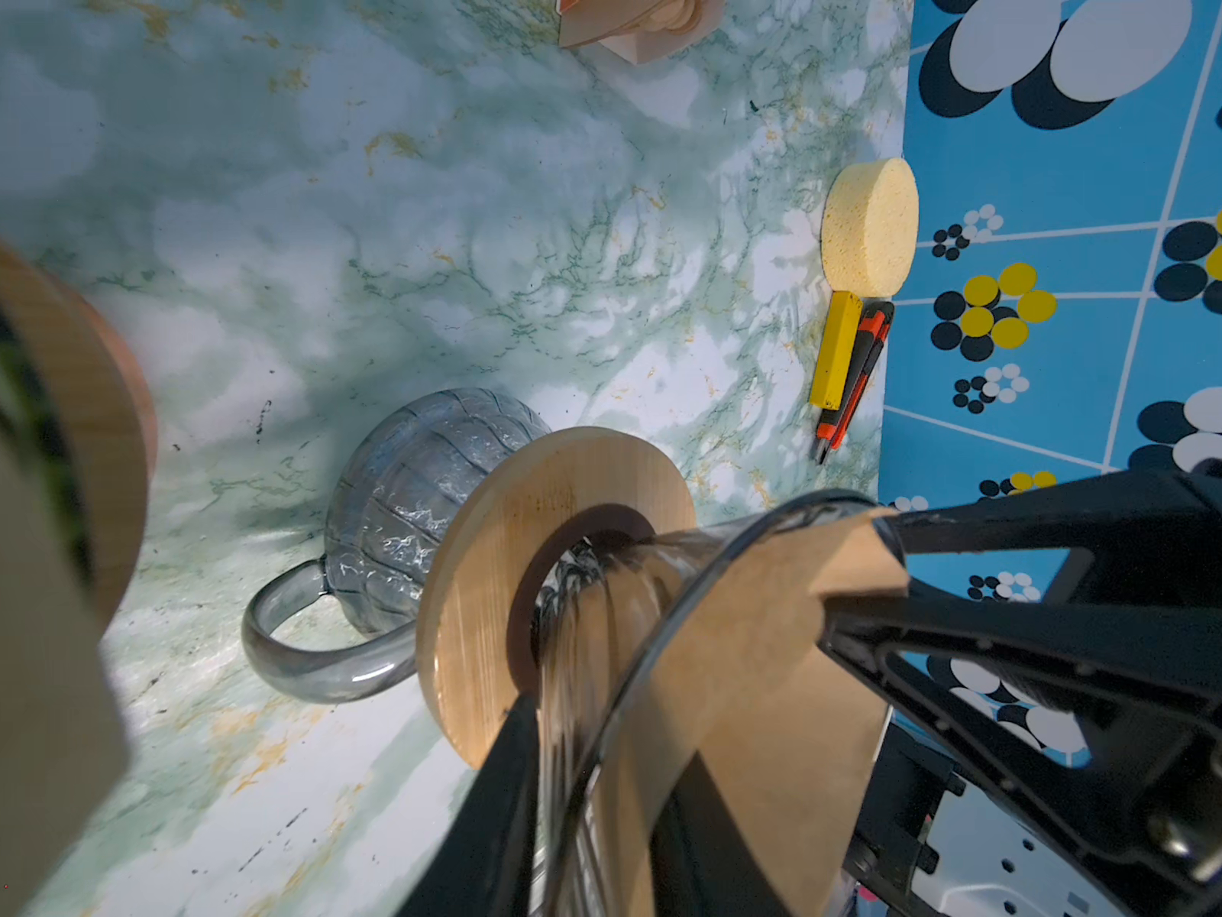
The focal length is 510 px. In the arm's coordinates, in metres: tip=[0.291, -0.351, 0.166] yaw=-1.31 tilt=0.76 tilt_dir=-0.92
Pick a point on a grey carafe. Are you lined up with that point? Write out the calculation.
Grey carafe: at (412, 491)
Going straight down, the gripper lands at: (464, 616)
Offset right in the picture ~ 0.014 m, after correcting for the viewing angle (in raw pixels, the point is left of the landing spot)
Offset up in the picture ~ 0.012 m
Picture right, in the arm's axes = (cos(yaw), sin(yaw)) = (cos(-1.31), sin(-1.31)) = (0.258, -0.966)
Picture up, in the arm's axes = (-sin(yaw), cos(yaw)) = (0.966, 0.258)
Move = offset right * picture right + offset up * picture up = 0.014 * (0.258, -0.966) + 0.012 * (0.966, 0.258) = (0.015, -0.010) m
Target = tip + move = (0.291, -0.351) + (0.015, -0.010) = (0.306, -0.361) m
Distance to move = sqrt(0.015**2 + (-0.010)**2) = 0.018 m
Lined up (within 0.02 m)? 0.018 < 0.02, so yes
